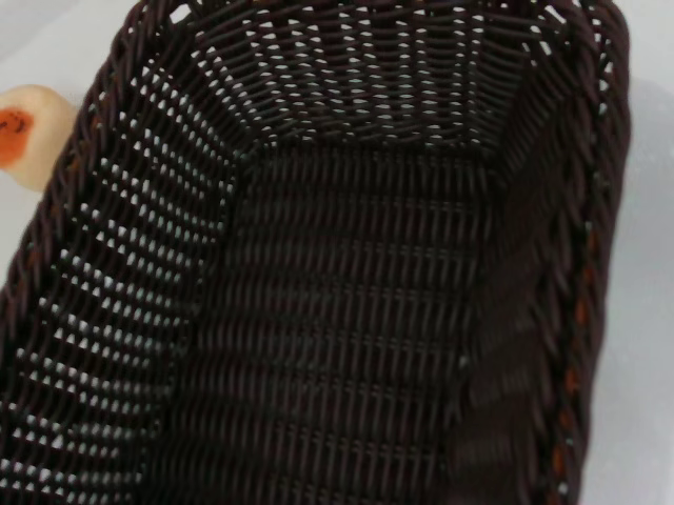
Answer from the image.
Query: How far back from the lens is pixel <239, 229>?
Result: 13.7 in.
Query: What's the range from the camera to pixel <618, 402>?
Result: 10.7 in.
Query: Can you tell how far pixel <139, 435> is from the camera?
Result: 12.2 in.
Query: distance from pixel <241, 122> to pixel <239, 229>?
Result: 2.3 in.
